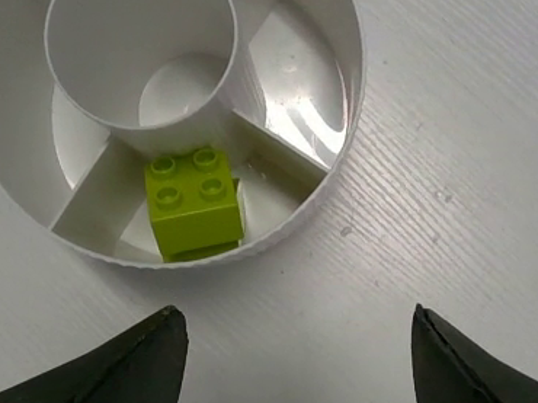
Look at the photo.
Is the left half of the image free of the part of the white divided dish seen at (x=138, y=31)? Answer: no
Which side of the image, left or right, is farther from the white divided dish seen at (x=138, y=31)? Answer: right
